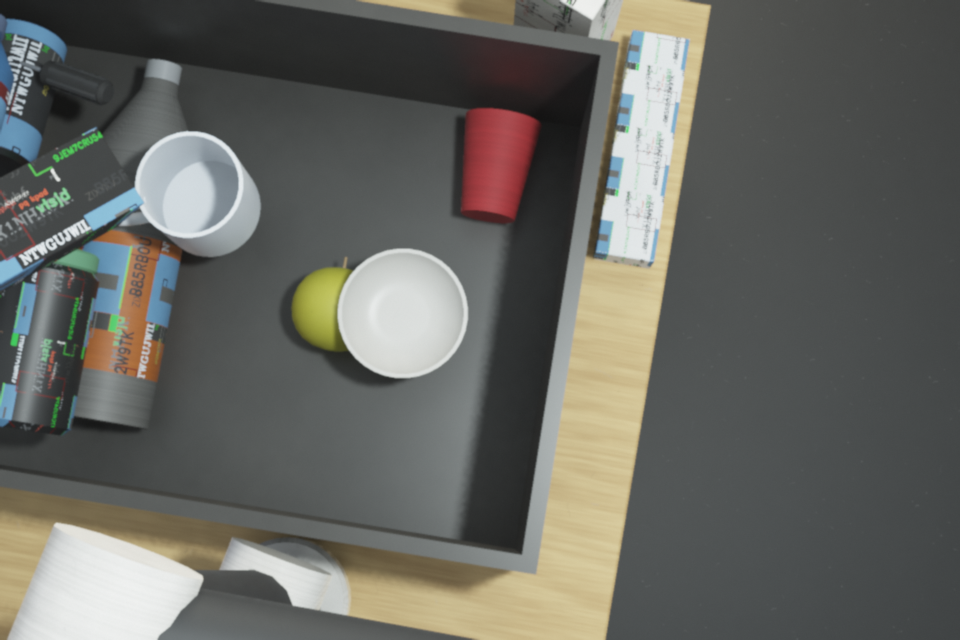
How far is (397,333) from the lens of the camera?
50.63 inches

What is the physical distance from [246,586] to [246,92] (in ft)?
1.755

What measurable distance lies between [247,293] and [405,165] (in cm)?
17.9

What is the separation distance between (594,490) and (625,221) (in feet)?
0.767

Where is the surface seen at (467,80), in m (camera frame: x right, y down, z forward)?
(-0.010, -0.199, 1.287)

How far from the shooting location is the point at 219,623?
0.766 m

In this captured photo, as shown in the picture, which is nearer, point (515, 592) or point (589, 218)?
point (589, 218)

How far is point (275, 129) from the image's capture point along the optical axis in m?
1.375

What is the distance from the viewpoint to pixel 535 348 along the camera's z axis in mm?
1351

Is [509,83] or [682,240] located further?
[682,240]

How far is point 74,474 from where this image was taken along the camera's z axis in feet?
4.382

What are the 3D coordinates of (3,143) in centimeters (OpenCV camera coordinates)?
(-38.5, -14.3, 125.0)

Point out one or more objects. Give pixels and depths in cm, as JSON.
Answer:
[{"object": "bowl", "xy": [402, 313], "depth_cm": 128.8}, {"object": "mug", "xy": [197, 194], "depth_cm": 128.3}]

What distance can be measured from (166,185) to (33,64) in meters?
0.148

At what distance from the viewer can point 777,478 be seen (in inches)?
88.79

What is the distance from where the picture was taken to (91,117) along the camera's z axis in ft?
4.513

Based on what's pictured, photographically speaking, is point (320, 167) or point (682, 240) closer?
point (320, 167)

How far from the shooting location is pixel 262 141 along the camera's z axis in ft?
4.506
